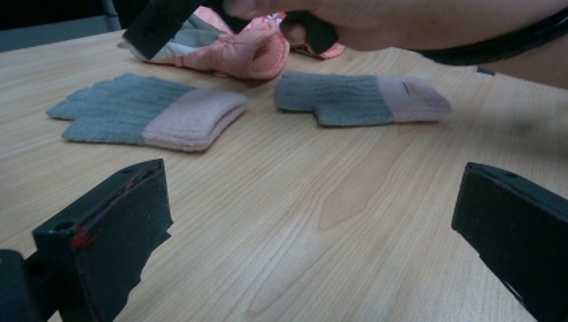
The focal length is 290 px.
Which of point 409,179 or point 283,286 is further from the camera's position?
point 409,179

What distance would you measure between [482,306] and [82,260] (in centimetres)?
15.6

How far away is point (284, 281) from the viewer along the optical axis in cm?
13.7

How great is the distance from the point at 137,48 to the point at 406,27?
191 mm

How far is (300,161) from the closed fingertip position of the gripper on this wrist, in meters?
0.098

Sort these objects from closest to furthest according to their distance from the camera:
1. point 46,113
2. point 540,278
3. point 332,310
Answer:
point 540,278
point 332,310
point 46,113

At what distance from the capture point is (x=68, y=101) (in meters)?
0.258

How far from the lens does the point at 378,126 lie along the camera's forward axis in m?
0.254

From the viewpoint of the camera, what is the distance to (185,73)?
1.104ft

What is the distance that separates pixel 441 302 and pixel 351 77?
0.238 m

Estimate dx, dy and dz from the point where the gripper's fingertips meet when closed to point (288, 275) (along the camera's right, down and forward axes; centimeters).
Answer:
(-0.7, 4.7, 2.6)

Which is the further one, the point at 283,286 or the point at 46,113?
the point at 46,113

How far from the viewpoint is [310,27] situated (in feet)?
0.733

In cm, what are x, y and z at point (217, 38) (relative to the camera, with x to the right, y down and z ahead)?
(-7.6, -14.0, 33.0)

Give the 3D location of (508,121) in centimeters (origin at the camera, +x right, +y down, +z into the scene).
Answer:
(21.0, -3.7, 27.1)

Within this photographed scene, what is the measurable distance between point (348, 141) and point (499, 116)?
6.43 inches

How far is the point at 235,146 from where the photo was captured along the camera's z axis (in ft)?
0.734

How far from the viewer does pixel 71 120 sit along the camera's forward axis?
0.247 meters

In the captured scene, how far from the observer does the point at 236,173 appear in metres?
0.198

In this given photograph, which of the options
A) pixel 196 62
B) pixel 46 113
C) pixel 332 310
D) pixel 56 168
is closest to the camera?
pixel 332 310

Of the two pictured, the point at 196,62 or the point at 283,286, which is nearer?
the point at 283,286

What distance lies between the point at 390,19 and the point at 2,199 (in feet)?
0.882

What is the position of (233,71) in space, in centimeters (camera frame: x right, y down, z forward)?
(-5.4, -9.5, 30.9)

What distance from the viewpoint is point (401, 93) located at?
0.277m

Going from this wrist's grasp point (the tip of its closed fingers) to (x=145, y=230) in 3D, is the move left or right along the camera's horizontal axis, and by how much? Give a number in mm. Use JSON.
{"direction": "left", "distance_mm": 48}

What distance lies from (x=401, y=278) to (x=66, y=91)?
1.109 ft

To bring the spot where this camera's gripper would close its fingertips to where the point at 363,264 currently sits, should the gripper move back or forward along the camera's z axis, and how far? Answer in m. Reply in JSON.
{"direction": "forward", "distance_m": 0.032}
